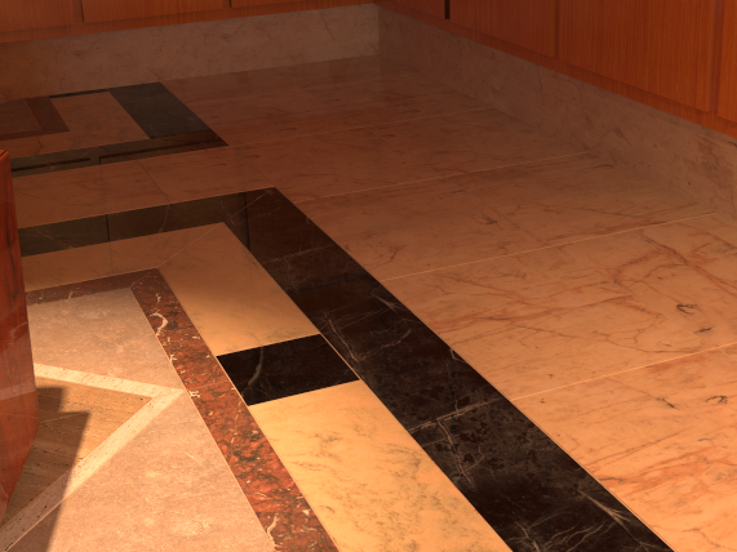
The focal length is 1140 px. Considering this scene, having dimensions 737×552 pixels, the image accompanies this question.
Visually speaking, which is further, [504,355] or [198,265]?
[198,265]

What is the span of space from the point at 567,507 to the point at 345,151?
2112mm

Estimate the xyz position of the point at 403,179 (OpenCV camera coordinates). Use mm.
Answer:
(109, -300, 3552)

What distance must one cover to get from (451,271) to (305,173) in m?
0.93

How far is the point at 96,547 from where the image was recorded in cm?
190

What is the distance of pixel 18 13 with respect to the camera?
14.9ft

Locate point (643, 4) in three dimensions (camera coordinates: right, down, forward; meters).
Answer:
(0.79, -0.78, 3.23)

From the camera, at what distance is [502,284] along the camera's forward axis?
2.79 metres

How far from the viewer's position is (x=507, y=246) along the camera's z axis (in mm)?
3012

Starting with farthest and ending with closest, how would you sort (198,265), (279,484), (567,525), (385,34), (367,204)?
(385,34), (367,204), (198,265), (279,484), (567,525)

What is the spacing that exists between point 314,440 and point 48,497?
48 cm

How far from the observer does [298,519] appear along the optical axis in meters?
1.94

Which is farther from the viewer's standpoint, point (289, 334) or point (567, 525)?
point (289, 334)

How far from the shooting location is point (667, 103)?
3.25m

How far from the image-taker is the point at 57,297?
9.26 ft

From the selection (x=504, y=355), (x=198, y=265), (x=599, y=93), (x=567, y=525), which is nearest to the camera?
(x=567, y=525)

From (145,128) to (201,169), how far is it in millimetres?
602

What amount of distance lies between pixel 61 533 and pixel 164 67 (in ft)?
10.7

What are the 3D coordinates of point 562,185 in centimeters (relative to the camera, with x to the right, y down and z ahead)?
(59, -28, 345)

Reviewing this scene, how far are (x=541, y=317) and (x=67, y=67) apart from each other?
2.86m

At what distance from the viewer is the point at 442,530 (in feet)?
6.23

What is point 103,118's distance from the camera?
4373 millimetres

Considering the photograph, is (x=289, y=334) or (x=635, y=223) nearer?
(x=289, y=334)
